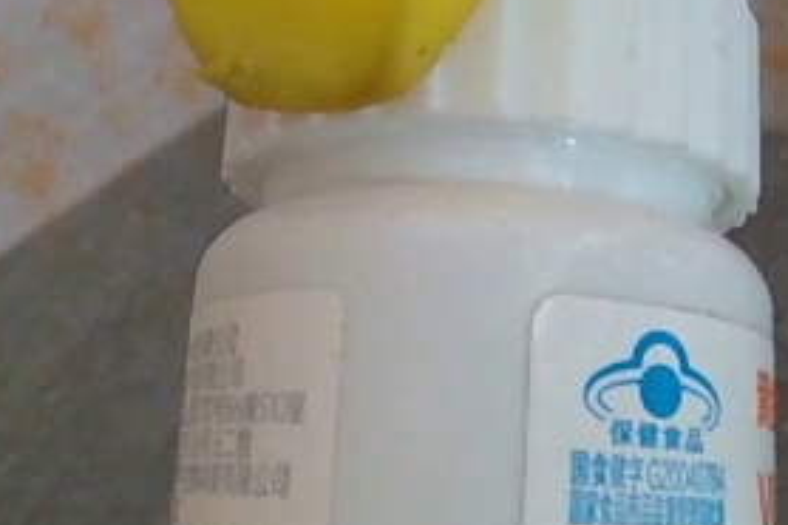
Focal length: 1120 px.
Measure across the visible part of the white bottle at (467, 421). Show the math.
True span ≈ 3.9 cm
Edges: (185, 421), (772, 421)
Apparent span = 772 - 185 = 587 px
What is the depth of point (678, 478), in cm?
6.5
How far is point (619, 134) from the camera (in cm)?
7.2
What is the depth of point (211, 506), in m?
0.070
